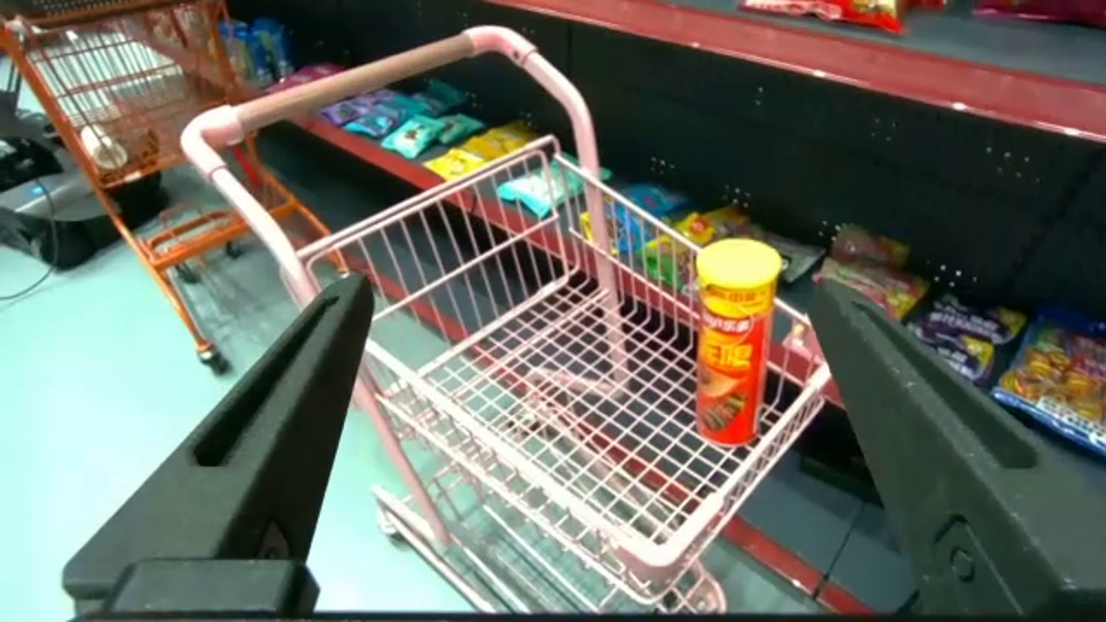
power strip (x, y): No power strip visible.
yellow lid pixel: (x=740, y=263)
